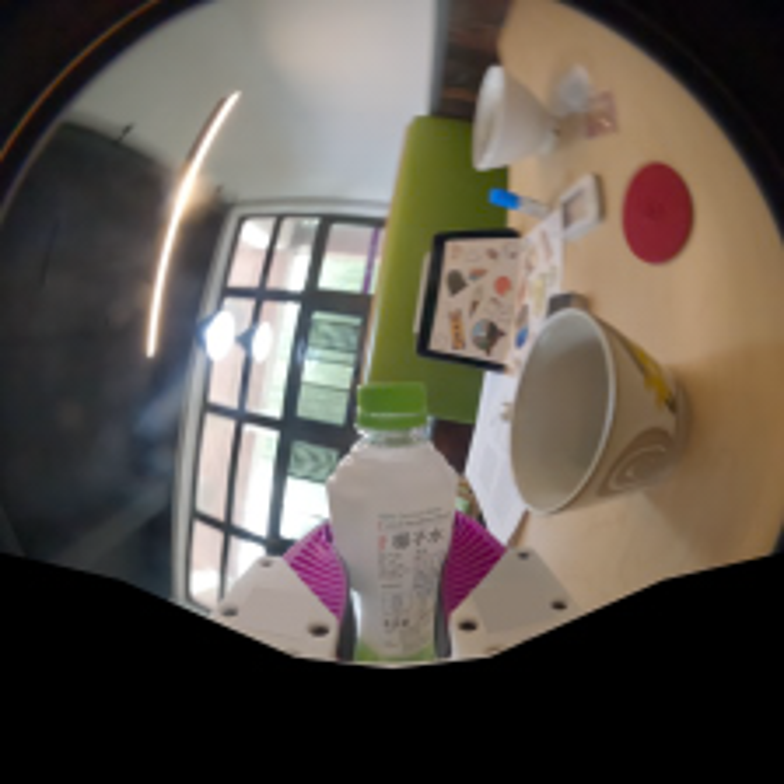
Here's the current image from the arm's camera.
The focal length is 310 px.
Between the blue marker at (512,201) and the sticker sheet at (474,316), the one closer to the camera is the blue marker.
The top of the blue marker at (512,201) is 7.6 cm above the table.
